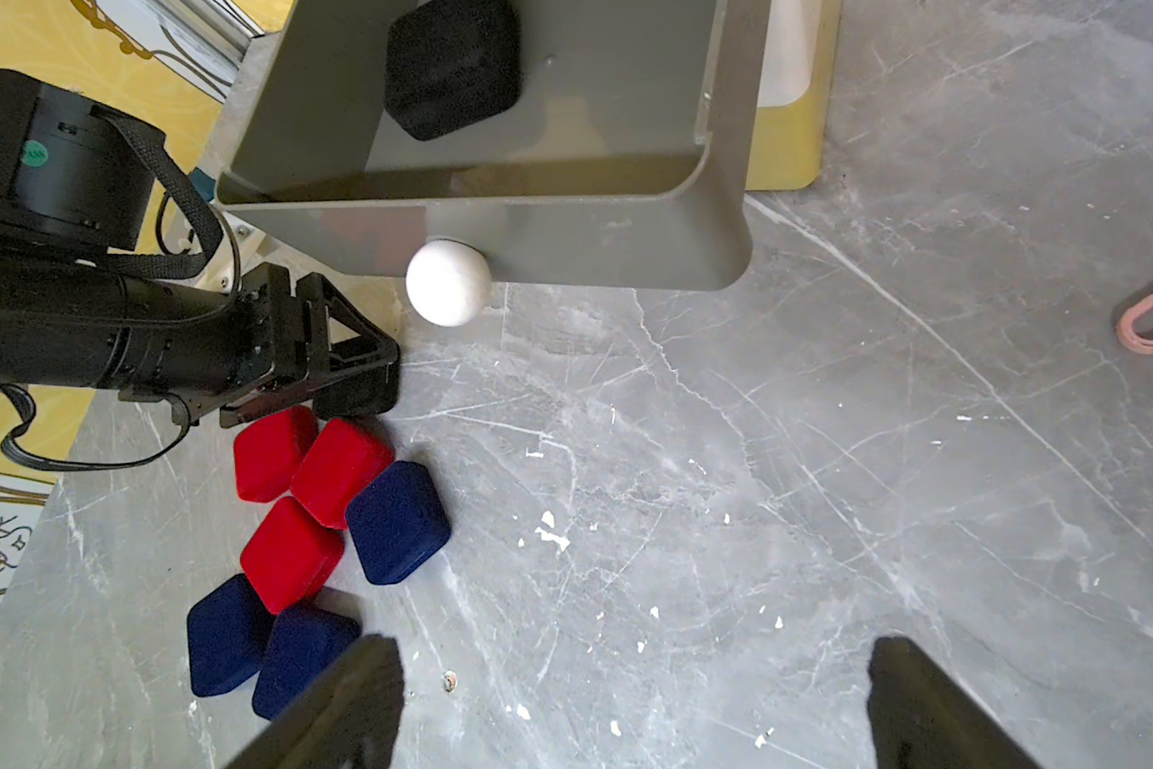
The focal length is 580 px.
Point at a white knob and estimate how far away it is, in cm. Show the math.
Position in the image: (449, 277)
Edge pixels: (406, 283), (490, 283)
Size in the image = 490 − 406 = 84 px
True size ≈ 2.9 cm
Distance from the camera = focal length × true size / size in the image = 580 × 2.9 / 84 = 20.0 cm
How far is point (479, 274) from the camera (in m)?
0.201
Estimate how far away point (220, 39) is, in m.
0.680
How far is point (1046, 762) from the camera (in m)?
0.237
